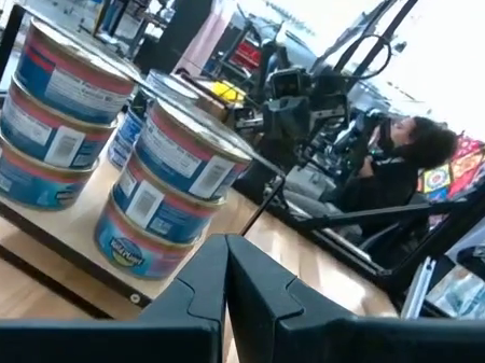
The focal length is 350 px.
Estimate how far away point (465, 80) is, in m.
4.411
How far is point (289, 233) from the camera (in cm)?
71.2
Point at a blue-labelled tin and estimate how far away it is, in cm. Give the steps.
Location: (58, 139)
Opposite edges: (39, 159), (59, 112)
Span in the image = sqrt((59 - 39)^2 + (159 - 112)^2) = 51 px
True span ≈ 3.6 cm
Depth = focal length * true span / span in the image = 350 * 3.6 / 51 = 24.7 cm
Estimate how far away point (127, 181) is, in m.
0.241
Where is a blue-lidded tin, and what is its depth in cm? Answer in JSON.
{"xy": [44, 186], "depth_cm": 25.2}
